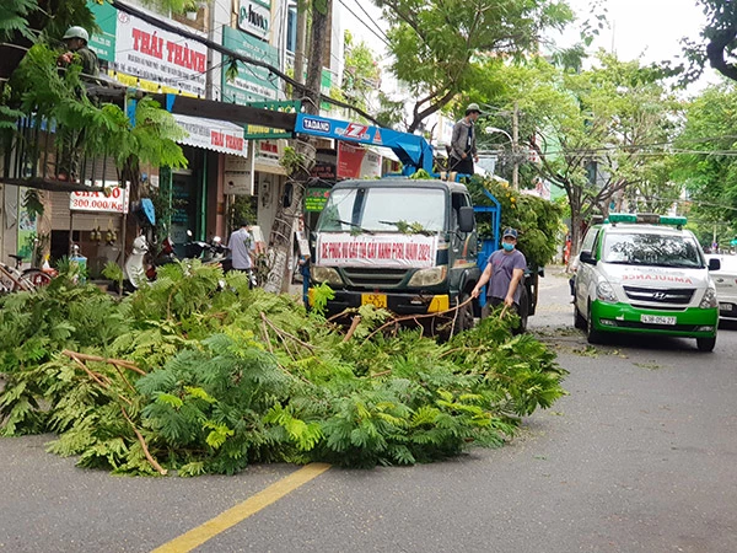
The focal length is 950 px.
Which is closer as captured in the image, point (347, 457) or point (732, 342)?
point (347, 457)

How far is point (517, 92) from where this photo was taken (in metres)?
44.8

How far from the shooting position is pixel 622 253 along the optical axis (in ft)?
51.4

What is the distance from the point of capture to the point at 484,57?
70.9 feet

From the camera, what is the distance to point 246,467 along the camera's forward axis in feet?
21.1

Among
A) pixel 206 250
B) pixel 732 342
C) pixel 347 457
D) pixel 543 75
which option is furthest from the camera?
pixel 543 75

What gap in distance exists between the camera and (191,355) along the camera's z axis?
6801mm

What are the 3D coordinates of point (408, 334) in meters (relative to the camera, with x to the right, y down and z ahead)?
(0.38, 0.56, 9.13)

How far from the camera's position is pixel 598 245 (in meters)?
16.2

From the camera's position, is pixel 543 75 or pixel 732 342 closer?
pixel 732 342

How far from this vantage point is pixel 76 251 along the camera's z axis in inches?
730

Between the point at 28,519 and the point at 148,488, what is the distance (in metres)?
0.87

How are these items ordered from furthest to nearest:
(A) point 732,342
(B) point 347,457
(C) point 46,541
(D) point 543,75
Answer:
1. (D) point 543,75
2. (A) point 732,342
3. (B) point 347,457
4. (C) point 46,541

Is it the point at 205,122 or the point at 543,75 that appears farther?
the point at 543,75

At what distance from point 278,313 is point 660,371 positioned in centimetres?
637

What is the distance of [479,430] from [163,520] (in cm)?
304

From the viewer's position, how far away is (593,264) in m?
15.6

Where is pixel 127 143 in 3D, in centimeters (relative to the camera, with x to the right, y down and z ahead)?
(-187, -103, 739)

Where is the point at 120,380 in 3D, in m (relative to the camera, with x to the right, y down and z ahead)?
(-1.81, 0.76, 7.00)

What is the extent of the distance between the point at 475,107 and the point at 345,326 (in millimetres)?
6795

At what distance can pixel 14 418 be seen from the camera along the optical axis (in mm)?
7082

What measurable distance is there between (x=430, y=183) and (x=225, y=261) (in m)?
8.94

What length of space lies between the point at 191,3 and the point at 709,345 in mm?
9682
